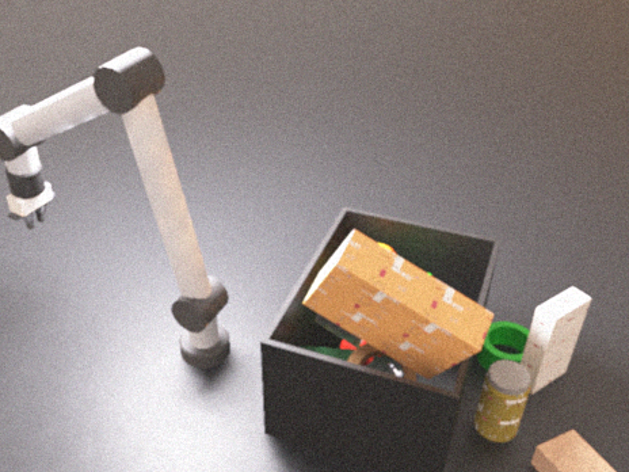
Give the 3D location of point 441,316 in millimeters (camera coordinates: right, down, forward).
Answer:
(174, 111, 934)

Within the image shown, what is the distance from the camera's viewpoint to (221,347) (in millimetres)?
1261

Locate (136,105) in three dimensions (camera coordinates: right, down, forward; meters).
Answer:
(-0.265, -0.195, 1.003)

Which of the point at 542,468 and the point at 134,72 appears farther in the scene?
the point at 542,468

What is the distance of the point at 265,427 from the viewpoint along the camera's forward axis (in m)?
1.135

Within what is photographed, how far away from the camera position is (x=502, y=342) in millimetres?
1331

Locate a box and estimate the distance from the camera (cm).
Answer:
(397, 307), 93.7 cm

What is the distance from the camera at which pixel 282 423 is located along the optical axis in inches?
43.73

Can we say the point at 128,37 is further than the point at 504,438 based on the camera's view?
Yes

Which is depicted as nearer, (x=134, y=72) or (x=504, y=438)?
(x=134, y=72)

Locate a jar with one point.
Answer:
[502,400]

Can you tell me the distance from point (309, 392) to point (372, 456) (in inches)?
5.97

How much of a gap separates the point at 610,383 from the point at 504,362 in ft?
0.926

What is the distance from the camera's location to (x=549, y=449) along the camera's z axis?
1079mm

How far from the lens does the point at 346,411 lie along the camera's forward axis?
1.035 meters

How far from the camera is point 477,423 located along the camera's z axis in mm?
1149

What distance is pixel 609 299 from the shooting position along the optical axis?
57.10 inches

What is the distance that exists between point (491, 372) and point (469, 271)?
249 millimetres

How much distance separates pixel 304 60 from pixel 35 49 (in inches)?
41.15
